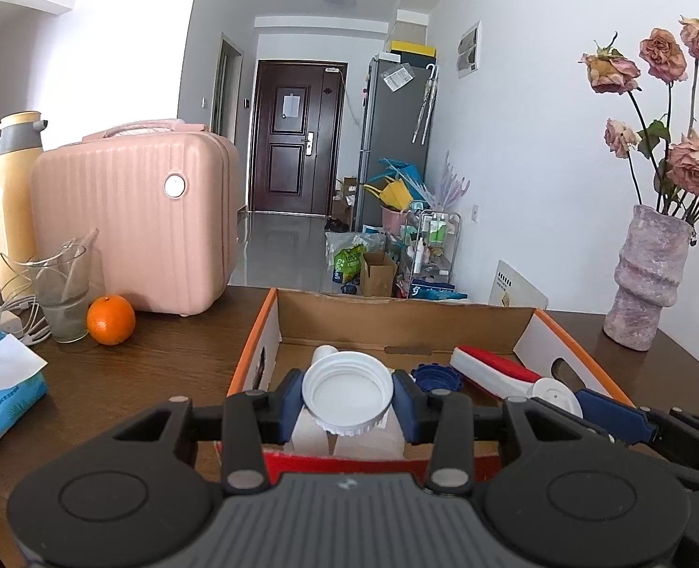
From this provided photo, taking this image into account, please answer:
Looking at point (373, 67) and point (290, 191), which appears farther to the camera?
point (290, 191)

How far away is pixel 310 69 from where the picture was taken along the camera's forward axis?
12.937ft

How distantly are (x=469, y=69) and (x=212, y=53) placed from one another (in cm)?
225.3

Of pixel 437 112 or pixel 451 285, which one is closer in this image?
pixel 451 285

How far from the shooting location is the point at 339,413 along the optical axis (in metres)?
0.134

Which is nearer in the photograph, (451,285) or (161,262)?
(161,262)

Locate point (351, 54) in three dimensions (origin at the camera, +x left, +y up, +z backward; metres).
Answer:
(-0.022, 2.998, -3.860)

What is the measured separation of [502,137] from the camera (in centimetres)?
146.0

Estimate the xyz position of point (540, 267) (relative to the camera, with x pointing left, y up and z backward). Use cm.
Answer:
(-70.0, 6.4, -114.6)

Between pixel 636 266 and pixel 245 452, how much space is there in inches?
24.28

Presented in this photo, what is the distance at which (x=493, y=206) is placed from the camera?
5.130 feet

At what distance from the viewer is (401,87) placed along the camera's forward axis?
256.9cm

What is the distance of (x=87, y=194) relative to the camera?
0.335 metres

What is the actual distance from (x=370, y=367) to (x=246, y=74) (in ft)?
14.836

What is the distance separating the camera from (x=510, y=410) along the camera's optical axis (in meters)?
0.087

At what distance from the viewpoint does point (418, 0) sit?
2.473m

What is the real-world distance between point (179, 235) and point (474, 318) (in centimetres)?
36.5
